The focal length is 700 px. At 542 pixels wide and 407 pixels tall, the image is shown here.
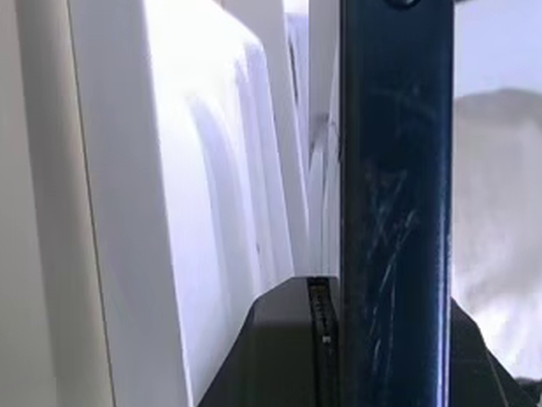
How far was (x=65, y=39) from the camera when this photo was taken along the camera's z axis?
15.3 cm

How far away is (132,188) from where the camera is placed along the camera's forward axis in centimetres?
15.5

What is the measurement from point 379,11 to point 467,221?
2.050 feet

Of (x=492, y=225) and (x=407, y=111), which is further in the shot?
(x=492, y=225)

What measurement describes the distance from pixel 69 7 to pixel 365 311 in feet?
0.401

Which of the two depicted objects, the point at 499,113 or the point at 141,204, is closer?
the point at 141,204

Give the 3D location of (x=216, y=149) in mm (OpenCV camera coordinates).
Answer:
(-15, -15, 193)

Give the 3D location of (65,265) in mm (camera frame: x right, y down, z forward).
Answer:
(-42, 13, 143)

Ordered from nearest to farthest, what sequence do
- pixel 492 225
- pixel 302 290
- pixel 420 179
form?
pixel 420 179 < pixel 302 290 < pixel 492 225

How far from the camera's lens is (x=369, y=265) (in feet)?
0.193

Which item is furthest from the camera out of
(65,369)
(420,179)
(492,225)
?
(492,225)

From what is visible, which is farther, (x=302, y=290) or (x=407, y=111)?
(x=302, y=290)

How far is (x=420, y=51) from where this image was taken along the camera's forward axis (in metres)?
0.060

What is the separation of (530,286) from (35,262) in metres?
0.578

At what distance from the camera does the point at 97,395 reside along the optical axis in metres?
0.146

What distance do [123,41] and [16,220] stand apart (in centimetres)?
4.8

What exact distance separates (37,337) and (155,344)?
31 millimetres

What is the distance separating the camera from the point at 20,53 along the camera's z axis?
5.45 inches

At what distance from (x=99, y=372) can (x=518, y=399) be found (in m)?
0.101

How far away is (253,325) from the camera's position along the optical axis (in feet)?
0.255

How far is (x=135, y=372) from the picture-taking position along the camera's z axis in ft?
0.513

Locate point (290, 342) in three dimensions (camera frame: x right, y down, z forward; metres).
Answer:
(0.002, 0.015, 0.074)

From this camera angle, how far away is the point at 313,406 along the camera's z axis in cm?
6.8
